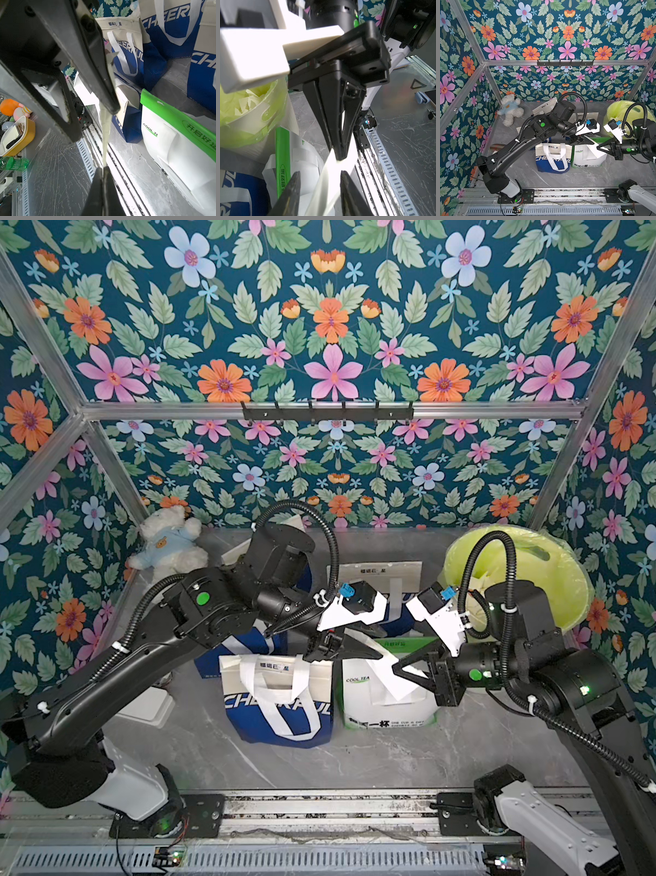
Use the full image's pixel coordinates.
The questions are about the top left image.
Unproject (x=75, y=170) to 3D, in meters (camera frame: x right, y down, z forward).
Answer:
(-0.137, 0.242, 0.500)

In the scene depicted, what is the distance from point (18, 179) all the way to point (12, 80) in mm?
776

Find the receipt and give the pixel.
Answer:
(106, 134)

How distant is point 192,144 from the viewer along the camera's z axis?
17.4 centimetres

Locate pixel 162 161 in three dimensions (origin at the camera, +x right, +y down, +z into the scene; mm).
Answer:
(114, 106, 271)

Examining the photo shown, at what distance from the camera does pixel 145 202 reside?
361 mm

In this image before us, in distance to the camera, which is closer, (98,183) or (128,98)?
(98,183)

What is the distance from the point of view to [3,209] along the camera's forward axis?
1.979 ft

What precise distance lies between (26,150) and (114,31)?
30.91 inches

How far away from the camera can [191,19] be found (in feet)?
1.162

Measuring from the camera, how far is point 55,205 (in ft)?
1.578

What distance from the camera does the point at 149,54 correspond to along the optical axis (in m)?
0.397

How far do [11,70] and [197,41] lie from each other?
32.2cm

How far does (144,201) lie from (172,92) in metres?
0.340

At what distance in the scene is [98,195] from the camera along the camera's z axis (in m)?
0.070

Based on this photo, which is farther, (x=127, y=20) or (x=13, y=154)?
(x=13, y=154)

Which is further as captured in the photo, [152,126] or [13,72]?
[152,126]

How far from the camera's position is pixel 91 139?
0.528 metres
